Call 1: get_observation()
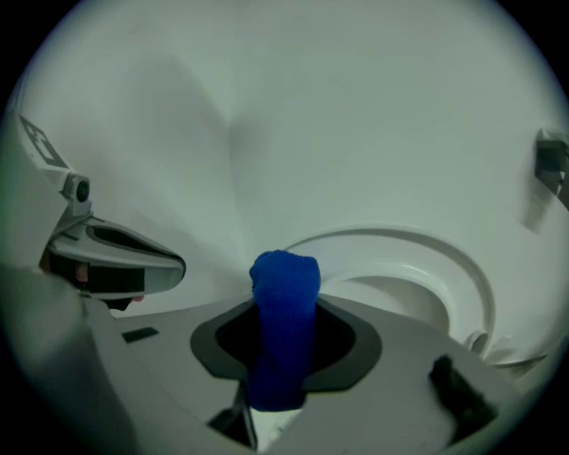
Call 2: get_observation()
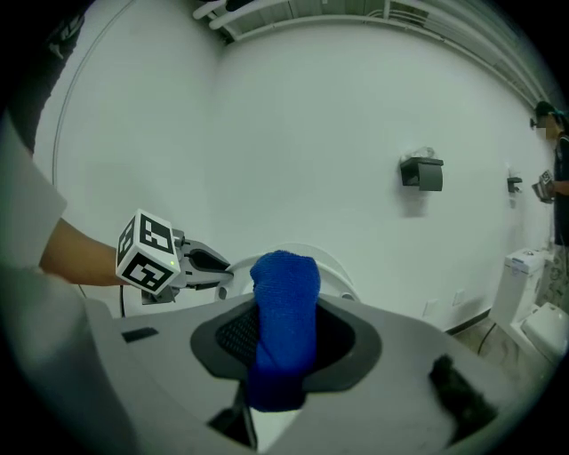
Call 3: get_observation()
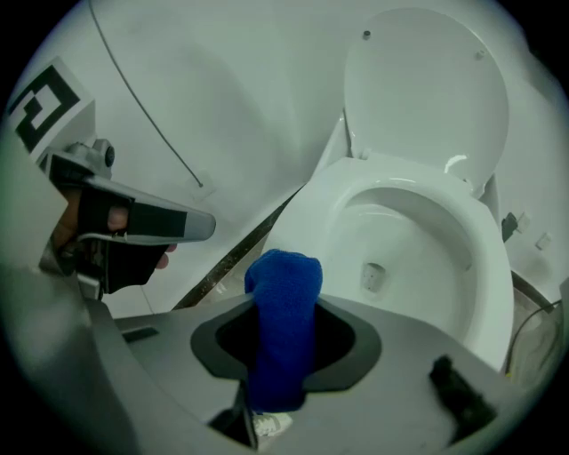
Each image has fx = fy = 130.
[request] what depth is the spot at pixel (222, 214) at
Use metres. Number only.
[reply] 0.540
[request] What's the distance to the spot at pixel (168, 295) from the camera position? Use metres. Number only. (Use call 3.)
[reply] 0.440
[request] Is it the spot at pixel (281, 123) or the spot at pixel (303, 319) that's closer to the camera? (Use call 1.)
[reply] spot at pixel (303, 319)
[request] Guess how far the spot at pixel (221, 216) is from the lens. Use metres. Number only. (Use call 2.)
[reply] 0.725
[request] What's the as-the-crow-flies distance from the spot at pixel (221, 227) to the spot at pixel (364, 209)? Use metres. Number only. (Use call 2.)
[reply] 0.743
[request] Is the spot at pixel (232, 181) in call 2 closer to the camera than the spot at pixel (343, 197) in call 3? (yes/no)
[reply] no
